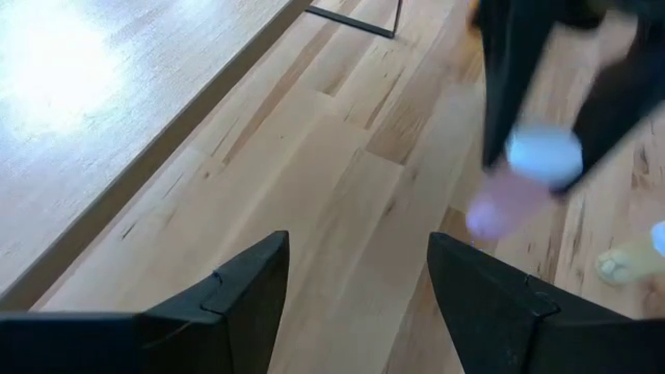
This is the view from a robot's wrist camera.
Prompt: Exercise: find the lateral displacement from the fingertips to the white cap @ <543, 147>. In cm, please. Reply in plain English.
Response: The lateral shift required before the jaws line up with the white cap @ <543, 147> is 7.6 centimetres right.

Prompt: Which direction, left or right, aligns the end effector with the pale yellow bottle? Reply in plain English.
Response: To line up with the pale yellow bottle, the gripper must shift right.

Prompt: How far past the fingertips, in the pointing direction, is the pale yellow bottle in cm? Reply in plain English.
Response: The fingertips would draw level with the pale yellow bottle after a forward move of 10.7 centimetres.

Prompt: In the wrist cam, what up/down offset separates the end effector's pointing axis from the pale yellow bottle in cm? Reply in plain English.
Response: The up/down offset of the pale yellow bottle from the tool axis, in the gripper's frame, is 7.1 centimetres down.

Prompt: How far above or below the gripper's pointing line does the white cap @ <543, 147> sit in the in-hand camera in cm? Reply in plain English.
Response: The gripper-frame vertical offset from the gripper line to the white cap @ <543, 147> comes out to 2.5 centimetres up.

